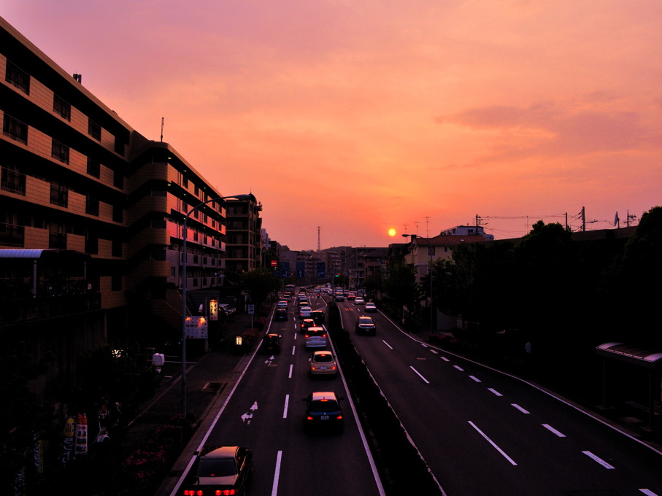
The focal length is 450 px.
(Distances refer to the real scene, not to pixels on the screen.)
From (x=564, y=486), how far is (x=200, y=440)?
569 inches

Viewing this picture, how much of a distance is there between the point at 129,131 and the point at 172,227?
9.70 metres

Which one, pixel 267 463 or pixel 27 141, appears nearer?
pixel 267 463

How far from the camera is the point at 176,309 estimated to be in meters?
40.8

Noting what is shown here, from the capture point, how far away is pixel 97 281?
34118 mm

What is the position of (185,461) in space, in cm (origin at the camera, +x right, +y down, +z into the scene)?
(-577, 846, 1754)

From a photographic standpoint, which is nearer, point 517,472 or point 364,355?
point 517,472

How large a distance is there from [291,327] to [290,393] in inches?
1310

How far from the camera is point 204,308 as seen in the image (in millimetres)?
46177

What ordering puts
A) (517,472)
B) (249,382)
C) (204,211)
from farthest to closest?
(204,211) → (249,382) → (517,472)

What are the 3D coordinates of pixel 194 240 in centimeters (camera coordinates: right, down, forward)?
(-1701, -95, 5505)

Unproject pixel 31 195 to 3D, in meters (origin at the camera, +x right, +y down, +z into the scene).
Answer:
(-17.87, -3.11, 26.01)

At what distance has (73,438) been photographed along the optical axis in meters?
17.0

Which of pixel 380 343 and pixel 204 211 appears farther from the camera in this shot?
pixel 204 211

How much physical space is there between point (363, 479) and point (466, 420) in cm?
854

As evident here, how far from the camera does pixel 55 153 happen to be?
29.2 metres

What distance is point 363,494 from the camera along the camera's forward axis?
14.6 metres

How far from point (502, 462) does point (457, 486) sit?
2998 millimetres

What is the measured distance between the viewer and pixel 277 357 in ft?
133

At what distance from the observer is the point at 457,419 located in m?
22.4

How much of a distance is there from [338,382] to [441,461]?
14.1 meters

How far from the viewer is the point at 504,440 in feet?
63.7

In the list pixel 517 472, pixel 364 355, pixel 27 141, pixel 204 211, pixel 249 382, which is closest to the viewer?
pixel 517 472
